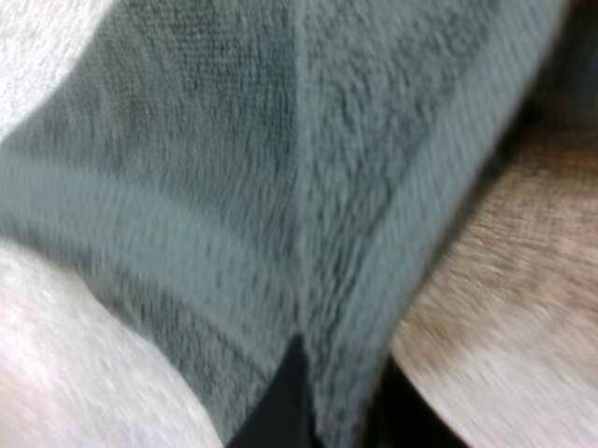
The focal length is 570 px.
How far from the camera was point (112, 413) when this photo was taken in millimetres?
294

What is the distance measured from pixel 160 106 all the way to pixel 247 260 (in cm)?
5.8

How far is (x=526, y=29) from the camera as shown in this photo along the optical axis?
4.45 inches

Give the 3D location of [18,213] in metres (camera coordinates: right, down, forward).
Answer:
(-0.113, -0.008, 0.226)

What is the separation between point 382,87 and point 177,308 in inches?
3.89

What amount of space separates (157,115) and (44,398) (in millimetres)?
221

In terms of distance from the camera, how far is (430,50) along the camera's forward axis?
124 millimetres

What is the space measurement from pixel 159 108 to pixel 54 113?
55 mm

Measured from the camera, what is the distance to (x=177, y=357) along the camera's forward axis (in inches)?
7.53

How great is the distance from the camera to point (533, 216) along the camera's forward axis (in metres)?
0.16

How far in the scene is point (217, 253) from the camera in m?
0.17

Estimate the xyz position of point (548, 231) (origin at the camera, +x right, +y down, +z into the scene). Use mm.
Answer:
(68, 0, 161)

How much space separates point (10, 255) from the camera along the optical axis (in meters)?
0.26

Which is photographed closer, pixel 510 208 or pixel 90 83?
pixel 510 208

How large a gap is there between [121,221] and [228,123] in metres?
0.06

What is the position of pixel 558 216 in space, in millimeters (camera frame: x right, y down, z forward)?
(70, -5, 159)

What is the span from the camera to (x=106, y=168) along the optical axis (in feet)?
0.65

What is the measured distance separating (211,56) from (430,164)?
0.08 m

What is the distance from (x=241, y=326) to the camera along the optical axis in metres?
0.17

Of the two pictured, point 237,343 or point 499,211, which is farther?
point 237,343

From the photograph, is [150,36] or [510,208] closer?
[510,208]
